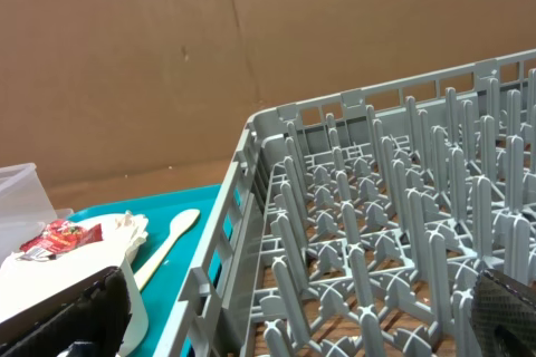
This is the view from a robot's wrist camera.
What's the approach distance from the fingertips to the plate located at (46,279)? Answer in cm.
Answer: The remaining forward travel before the fingers are even with the plate located at (46,279) is 23.2 cm.
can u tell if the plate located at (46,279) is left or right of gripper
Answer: To reach the plate located at (46,279), the hand has to go left.
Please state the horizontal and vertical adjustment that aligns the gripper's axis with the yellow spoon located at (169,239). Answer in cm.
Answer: The alignment correction needed for the yellow spoon located at (169,239) in the gripper's own frame is 16.4 cm left and 21.2 cm down.
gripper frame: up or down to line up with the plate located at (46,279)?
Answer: To aim directly at the plate located at (46,279), the end effector must shift, in its own frame, down.
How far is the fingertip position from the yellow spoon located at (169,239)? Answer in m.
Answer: The straight-line distance between the gripper tips and the yellow spoon located at (169,239) is 0.397 m.
